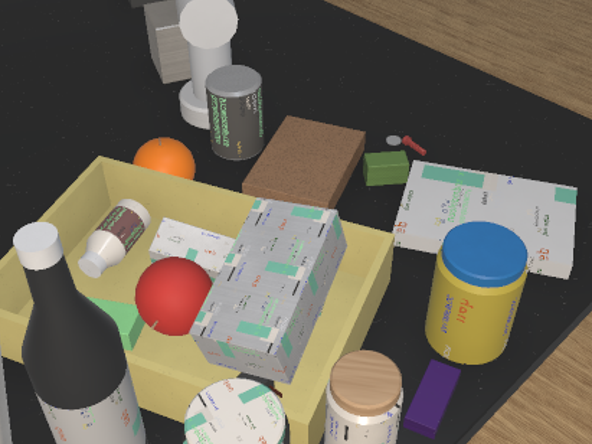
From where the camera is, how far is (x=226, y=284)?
2.456ft

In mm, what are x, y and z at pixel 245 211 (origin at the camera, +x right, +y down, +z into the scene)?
(-59, -13, 906)

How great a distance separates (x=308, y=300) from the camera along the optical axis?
0.744m

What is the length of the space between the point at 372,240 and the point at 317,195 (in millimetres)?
134

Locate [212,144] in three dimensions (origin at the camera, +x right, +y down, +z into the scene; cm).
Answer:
(-11.6, -10.6, 107.2)

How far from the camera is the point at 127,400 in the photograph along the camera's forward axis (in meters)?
0.636

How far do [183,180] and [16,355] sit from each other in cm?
27.2

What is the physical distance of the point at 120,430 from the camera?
2.107ft

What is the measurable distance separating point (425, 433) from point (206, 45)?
0.578 meters

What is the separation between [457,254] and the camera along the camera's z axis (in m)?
0.745

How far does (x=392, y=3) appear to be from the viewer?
106.04 inches

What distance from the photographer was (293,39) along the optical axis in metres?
1.305

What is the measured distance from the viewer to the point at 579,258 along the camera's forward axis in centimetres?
92.6

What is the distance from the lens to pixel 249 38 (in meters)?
1.310

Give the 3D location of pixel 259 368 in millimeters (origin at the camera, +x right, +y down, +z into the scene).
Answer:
(-34, 138, 728)
